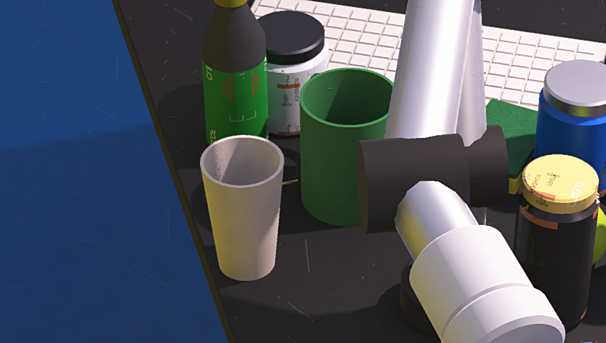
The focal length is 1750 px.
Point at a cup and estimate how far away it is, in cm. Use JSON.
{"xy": [244, 206], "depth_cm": 140.9}
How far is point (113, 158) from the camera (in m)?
2.620
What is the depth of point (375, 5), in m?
1.793
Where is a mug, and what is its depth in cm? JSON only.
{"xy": [339, 142], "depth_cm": 146.7}
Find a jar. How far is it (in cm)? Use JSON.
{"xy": [558, 231], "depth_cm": 134.6}
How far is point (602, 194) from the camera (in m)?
1.540
